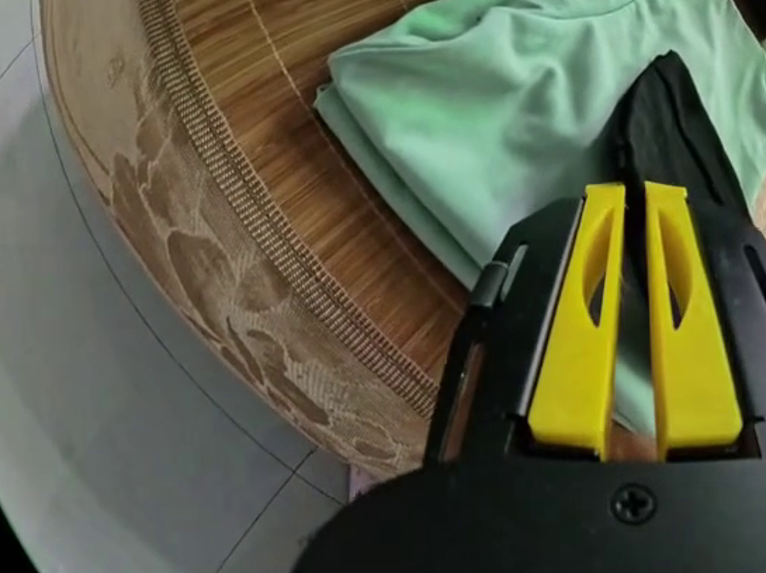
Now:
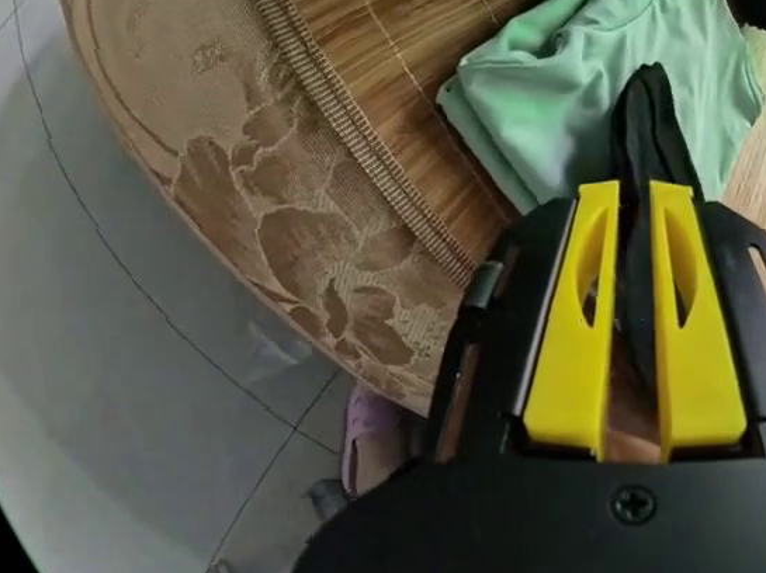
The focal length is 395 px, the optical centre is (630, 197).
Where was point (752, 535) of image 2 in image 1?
on the gripper
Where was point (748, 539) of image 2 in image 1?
on the gripper
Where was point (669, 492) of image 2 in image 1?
on the gripper
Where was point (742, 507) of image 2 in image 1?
on the gripper
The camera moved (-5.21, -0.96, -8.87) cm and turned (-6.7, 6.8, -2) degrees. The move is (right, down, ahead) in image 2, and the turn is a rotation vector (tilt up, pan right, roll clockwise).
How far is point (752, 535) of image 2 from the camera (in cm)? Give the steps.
In image 1: it moves with the camera, so can't triangulate
Depth ~ 4.2 cm
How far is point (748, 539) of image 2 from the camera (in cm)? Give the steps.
In image 1: it moves with the camera, so can't triangulate
Depth ~ 4.2 cm
